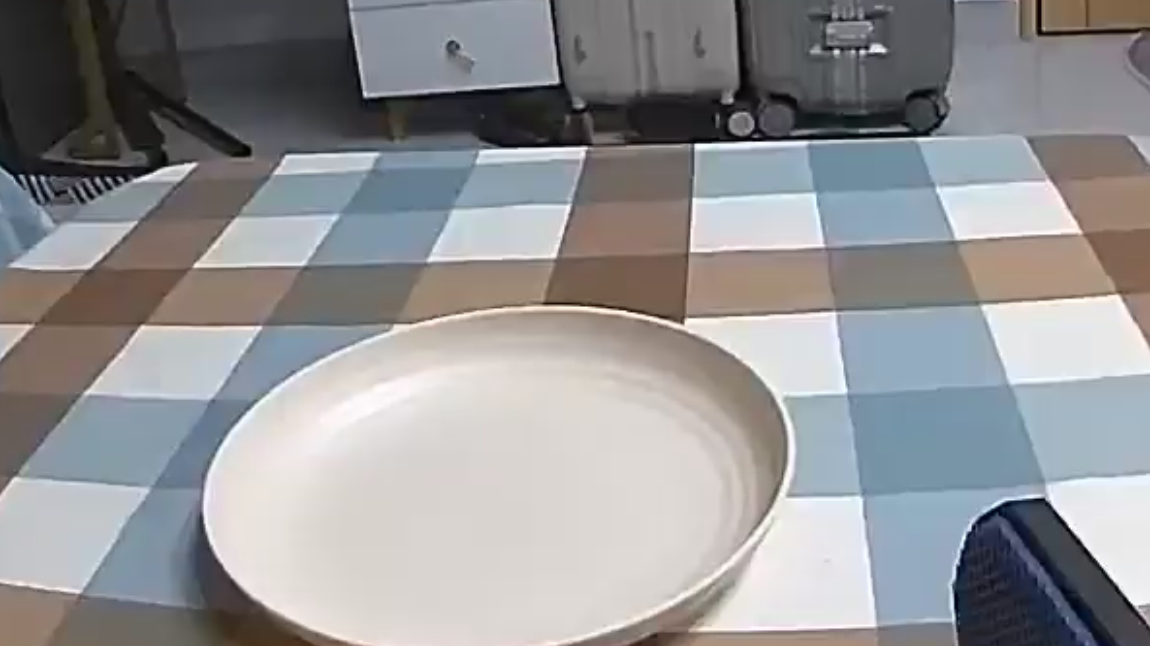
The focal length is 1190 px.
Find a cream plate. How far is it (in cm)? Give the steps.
Pixel: (479, 489)
Opposite edges: (204, 490), (782, 490)
Size in the image = 782 - 204 = 578 px
True size ≈ 19.5 cm
Depth = focal length * true size / size in the image = 1190 * 19.5 / 578 = 40.1 cm
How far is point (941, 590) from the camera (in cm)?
33.1
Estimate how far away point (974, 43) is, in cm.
230.8
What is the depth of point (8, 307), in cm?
61.3
